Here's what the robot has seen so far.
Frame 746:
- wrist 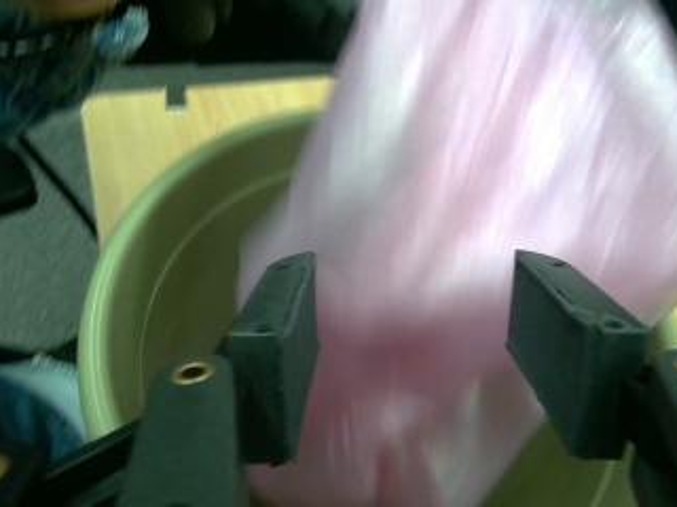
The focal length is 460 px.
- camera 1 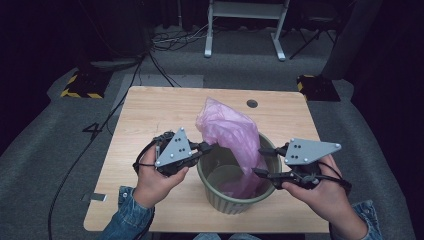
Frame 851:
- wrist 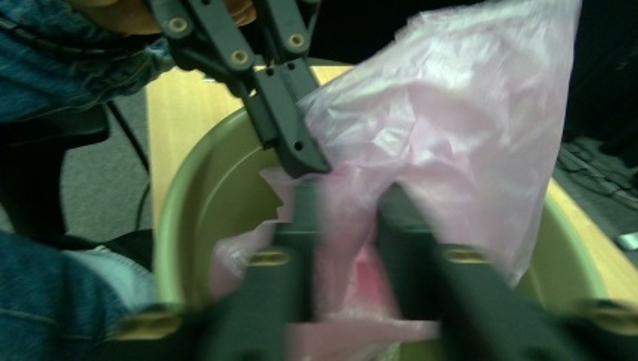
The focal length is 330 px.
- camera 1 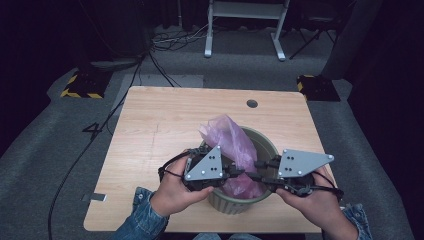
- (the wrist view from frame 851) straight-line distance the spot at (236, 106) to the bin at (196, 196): 34.4cm.
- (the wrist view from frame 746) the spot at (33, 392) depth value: 36.7cm.
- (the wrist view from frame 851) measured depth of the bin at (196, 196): 16.2cm.
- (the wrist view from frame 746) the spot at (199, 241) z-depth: 21.0cm.
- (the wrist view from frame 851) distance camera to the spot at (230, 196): 20.1cm.
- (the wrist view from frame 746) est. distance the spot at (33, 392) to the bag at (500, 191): 38.1cm.
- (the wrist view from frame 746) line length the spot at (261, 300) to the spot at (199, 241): 13.6cm.
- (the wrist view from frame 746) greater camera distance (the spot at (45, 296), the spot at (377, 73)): The spot at (45, 296).
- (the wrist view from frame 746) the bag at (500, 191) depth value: 15.1cm.
